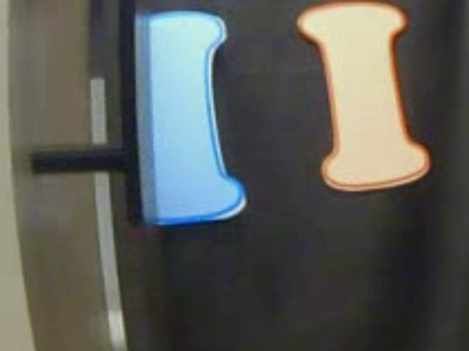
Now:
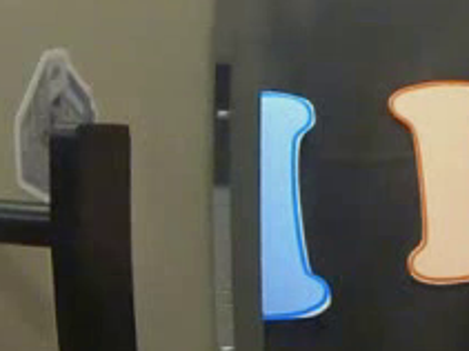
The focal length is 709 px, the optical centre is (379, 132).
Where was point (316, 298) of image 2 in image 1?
[231, 201]
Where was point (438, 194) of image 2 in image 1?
[348, 105]
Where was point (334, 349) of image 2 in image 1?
[248, 250]
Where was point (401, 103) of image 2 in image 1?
[308, 22]
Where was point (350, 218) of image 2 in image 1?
[261, 126]
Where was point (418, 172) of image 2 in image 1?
[328, 84]
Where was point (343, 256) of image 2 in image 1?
[255, 161]
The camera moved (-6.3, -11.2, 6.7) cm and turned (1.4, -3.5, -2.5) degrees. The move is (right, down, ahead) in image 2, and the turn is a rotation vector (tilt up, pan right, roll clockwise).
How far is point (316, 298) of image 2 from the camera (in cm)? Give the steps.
In image 1: (231, 201)
Lens distortion: too large to triangulate
Estimated depth ≈ 80.9 cm
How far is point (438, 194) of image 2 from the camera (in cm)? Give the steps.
In image 1: (348, 105)
Lens distortion: too large to triangulate
Estimated depth ≈ 94.3 cm
